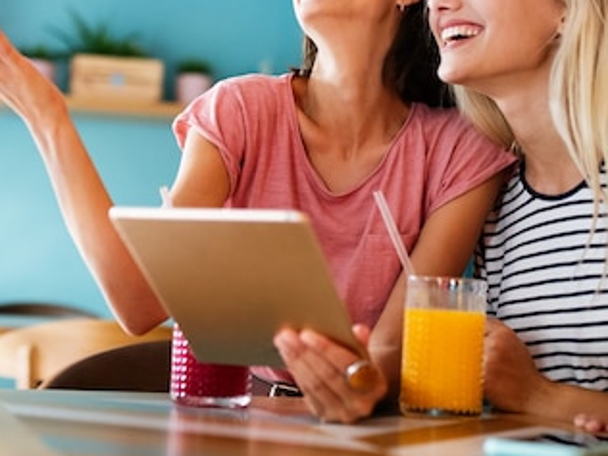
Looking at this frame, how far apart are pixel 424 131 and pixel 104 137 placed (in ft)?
12.3

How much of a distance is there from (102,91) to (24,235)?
2.45 ft

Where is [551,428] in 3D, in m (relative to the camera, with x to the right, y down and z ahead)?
(0.24, 0.19, 1.19)

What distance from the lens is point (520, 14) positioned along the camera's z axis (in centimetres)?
171

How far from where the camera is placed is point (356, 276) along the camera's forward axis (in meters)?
1.70

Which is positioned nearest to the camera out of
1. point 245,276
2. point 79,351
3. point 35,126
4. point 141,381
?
point 245,276

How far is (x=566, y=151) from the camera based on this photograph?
5.47 ft

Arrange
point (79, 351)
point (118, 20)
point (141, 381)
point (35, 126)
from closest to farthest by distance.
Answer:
point (35, 126) → point (141, 381) → point (79, 351) → point (118, 20)

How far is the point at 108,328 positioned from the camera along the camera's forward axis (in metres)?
2.84

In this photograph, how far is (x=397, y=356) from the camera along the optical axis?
1.52 m

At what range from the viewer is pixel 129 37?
537cm

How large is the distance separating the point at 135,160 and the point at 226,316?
4.36 m

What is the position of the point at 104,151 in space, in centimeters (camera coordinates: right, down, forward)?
(-90, -35, 538)

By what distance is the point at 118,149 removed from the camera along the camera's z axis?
17.7 feet

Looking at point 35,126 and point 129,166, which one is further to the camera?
point 129,166

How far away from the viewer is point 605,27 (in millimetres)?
1664

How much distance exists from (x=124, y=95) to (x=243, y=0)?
34.6 inches

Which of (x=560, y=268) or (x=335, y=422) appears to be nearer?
(x=335, y=422)

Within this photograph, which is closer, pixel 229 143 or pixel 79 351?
pixel 229 143

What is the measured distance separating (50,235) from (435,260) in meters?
3.85

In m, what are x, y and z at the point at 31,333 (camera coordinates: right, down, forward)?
(-0.67, 0.26, 2.96)

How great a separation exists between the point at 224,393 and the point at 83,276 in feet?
13.5

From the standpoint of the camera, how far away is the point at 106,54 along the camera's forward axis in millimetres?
5138
